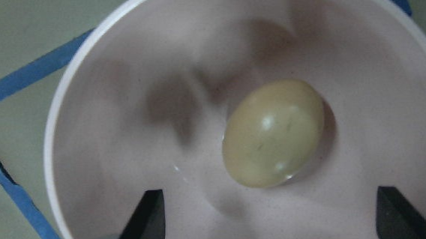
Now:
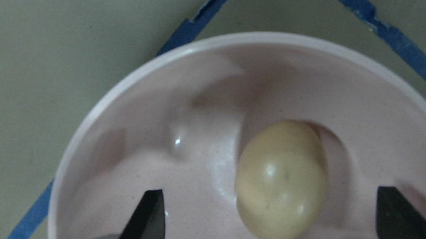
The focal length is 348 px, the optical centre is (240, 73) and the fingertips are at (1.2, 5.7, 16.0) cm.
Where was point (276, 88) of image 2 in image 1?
[298, 49]
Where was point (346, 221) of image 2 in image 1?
[311, 191]
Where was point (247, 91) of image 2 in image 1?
[269, 42]
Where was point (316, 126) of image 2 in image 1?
[320, 97]
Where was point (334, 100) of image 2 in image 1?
[349, 78]
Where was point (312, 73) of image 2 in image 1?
[338, 41]
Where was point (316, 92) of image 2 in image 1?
[335, 65]
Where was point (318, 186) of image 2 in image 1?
[309, 146]
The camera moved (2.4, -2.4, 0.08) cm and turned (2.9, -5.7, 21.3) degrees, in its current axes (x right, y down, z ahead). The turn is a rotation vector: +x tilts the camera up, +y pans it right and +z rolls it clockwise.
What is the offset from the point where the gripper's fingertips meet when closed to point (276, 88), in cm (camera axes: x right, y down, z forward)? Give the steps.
In image 1: (298, 49)
Lens distortion: small
Corrected for the turn = (298, 49) rotated by (-2.9, 5.7, -21.3) degrees = (323, 40)
Disparity in y = 40 − 88 = -48 px
Pixels from centre = 40 − 73 = -33 px
Depth = (focal length × move down − pixels from centre × move ahead) / disparity = (348 × (-2.4) − (-33) × 0.08) / (-48) = (-835.2 − (-2.64)) / (-48) = -832.56 / (-48) = 17.3 cm
Right of the camera = (x − centre x) × depth / focal length = (276 − 240) × 17.3 / 348 = 1.8 cm
Down from the camera = (y − centre y) × depth / focal length = (88 − 73) × 17.3 / 348 = 0.7 cm
From the fingertips = (right, down, depth) − fingertips = (1.8, 0.7, 17.3) − (1.2, 5.7, 16.0) = (0.6, -5.0, 1.3) cm
Between the fingers? no
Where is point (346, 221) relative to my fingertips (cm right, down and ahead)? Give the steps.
In image 1: (311, 191)
Lens distortion: small
Corrected for the turn = (311, 191) rotated by (-2.9, 5.7, -21.3) degrees = (392, 172)
Disparity in y = 172 − 221 = -49 px
Pixels from centre = 172 − 73 = 99 px
Depth = (focal length × move down − pixels from centre × move ahead) / disparity = (348 × (-2.4) − 99 × 0.08) / (-49) = (-835.2 − 7.92) / (-49) = -843.12 / (-49) = 17.2 cm
Right of the camera = (x − centre x) × depth / focal length = (346 − 240) × 17.2 / 348 = 5.2 cm
Down from the camera = (y − centre y) × depth / focal length = (221 − 73) × 17.2 / 348 = 7.3 cm
From the fingertips = (right, down, depth) − fingertips = (5.2, 7.3, 17.2) − (1.2, 5.7, 16.0) = (4.0, 1.6, 1.2) cm
Between the fingers? no
